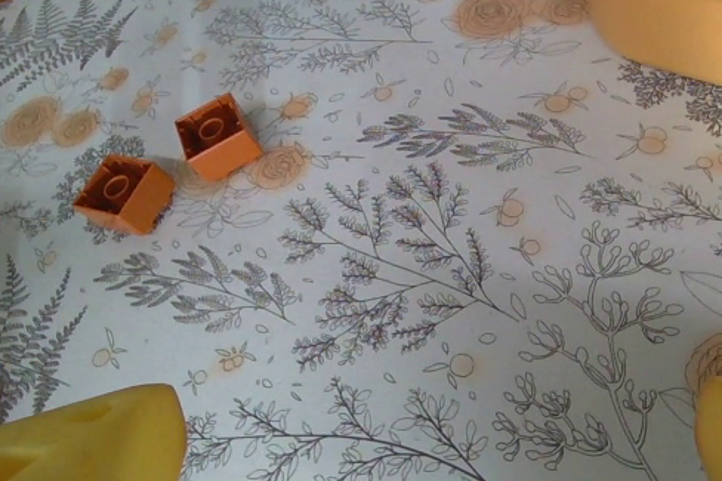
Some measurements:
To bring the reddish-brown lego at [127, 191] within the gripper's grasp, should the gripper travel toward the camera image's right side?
No
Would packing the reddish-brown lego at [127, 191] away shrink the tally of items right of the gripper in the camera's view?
No
